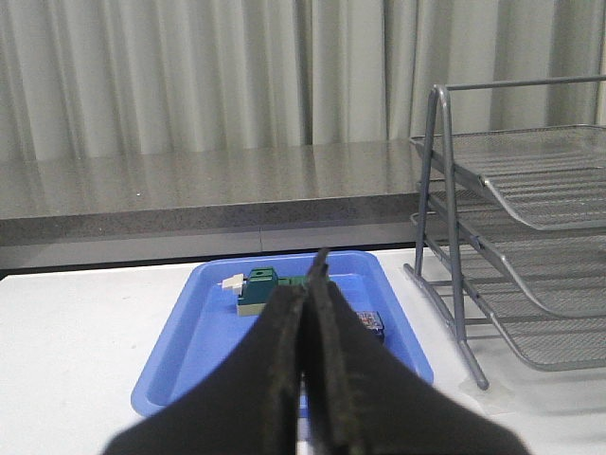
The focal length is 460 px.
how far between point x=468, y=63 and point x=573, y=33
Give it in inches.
10.7in.
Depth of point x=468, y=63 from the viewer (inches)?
49.7in.
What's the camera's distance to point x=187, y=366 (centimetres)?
48.3cm.
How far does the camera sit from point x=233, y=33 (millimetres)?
1203mm.
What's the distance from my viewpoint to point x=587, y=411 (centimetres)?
39.5cm.
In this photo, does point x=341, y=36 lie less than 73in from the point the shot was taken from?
Yes.
